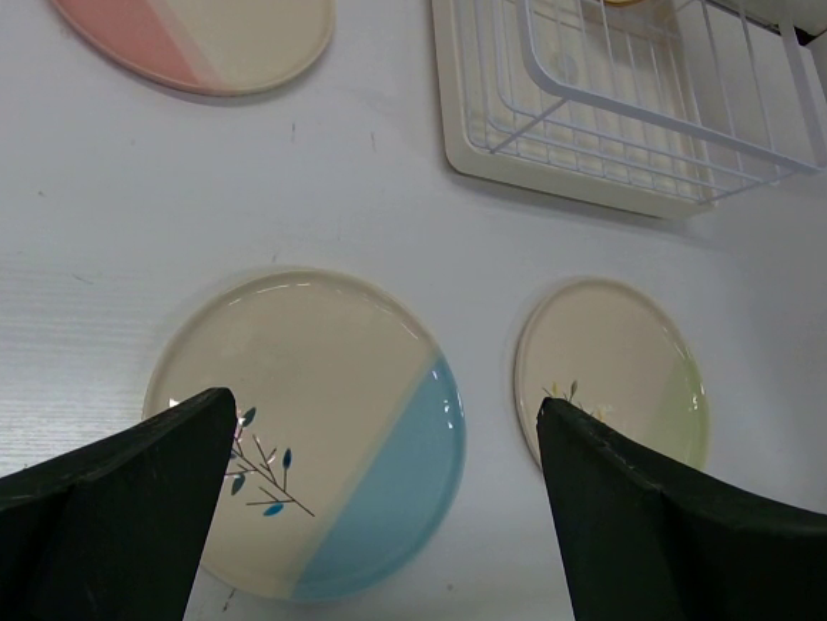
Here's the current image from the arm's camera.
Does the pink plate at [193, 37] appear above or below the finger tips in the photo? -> above
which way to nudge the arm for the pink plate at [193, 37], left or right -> left
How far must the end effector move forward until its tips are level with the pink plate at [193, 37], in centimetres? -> 32.5 centimetres
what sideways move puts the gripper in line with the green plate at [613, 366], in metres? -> right 0.182 metres
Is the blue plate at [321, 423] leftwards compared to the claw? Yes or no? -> yes
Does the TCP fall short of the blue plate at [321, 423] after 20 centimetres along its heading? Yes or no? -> no
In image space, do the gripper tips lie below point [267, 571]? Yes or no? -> no
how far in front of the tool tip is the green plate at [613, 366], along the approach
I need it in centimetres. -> 20.8 centimetres
